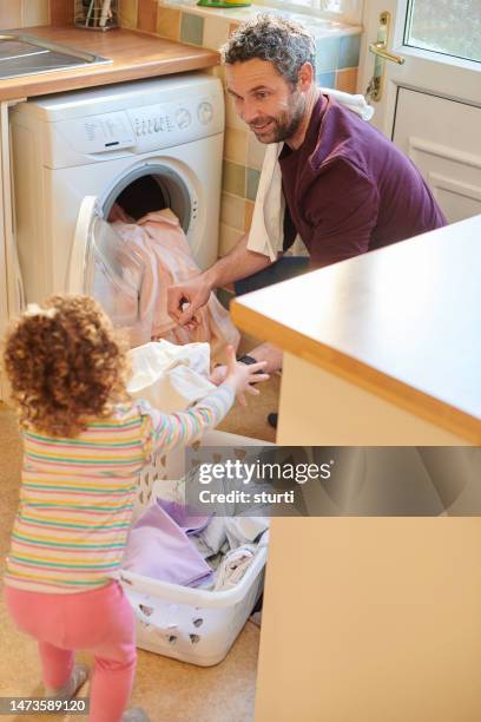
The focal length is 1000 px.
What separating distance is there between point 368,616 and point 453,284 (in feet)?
1.65

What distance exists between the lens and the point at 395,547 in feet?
4.61

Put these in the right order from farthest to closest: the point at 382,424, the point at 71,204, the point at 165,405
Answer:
1. the point at 71,204
2. the point at 165,405
3. the point at 382,424

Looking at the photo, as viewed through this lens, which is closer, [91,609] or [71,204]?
[91,609]

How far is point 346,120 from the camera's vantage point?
7.95 ft

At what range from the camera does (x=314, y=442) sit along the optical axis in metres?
1.40

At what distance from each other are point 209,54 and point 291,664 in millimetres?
2028

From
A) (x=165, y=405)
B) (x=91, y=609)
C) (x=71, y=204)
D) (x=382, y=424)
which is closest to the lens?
(x=382, y=424)

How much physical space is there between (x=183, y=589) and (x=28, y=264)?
127 centimetres

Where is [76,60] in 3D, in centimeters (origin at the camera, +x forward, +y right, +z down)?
(290, -48, -87)

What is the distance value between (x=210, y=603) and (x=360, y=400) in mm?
804

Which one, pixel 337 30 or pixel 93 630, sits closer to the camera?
pixel 93 630

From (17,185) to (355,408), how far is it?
5.77 feet

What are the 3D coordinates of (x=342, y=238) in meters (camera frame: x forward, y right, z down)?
(2.34, 0.24, -0.29)

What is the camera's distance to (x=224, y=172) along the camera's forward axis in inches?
127

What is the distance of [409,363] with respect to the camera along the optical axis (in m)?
1.25

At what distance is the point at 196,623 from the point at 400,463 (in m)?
0.92

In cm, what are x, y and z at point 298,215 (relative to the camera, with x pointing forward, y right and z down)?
(251, 15, -37)

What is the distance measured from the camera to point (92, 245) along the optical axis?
2701 millimetres

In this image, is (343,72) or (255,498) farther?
(343,72)

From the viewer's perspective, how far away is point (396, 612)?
1446mm

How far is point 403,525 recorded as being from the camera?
1385 mm

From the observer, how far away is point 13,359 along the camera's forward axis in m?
1.54
